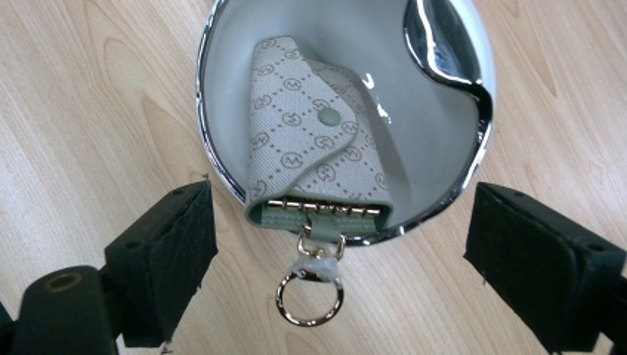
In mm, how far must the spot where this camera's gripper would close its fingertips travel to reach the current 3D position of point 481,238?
46

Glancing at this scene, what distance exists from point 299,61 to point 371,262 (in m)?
0.145

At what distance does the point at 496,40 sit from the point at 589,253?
24.4 cm

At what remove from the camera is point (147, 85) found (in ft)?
0.674

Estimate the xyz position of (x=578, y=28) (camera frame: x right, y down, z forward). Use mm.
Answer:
(220, -123, 265)

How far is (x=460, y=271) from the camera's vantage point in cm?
24.1

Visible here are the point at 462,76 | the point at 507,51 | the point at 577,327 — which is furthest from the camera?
the point at 507,51

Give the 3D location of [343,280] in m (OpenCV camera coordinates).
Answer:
(0.022, 0.072, 0.225)

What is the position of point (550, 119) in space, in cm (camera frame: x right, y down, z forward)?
(19.2, -4.7, 25.8)

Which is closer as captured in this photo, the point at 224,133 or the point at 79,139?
the point at 224,133

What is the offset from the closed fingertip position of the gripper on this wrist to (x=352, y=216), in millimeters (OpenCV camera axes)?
(8, 10, 26)

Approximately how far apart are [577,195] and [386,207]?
220mm

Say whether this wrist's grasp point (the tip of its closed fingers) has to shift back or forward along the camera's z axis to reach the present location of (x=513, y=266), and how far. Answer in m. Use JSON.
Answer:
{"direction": "back", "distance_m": 0.034}

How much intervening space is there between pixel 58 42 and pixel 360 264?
24.1 cm

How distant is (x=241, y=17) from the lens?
0.152 meters

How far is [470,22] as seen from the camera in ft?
0.367

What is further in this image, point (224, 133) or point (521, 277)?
point (224, 133)

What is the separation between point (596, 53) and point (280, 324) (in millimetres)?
333

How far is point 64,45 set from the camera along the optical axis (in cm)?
19.8

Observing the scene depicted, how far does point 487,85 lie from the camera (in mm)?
115

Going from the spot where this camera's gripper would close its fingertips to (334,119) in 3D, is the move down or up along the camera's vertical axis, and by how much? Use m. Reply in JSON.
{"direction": "up", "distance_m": 0.033}

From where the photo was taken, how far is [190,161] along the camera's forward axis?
209mm

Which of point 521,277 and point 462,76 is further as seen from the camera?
point 462,76

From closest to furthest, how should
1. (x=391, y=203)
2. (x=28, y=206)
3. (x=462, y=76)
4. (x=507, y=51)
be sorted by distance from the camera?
1. (x=462, y=76)
2. (x=391, y=203)
3. (x=28, y=206)
4. (x=507, y=51)

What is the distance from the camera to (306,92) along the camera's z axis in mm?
152

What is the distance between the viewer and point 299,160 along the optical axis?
125mm

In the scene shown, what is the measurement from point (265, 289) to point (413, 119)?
144mm
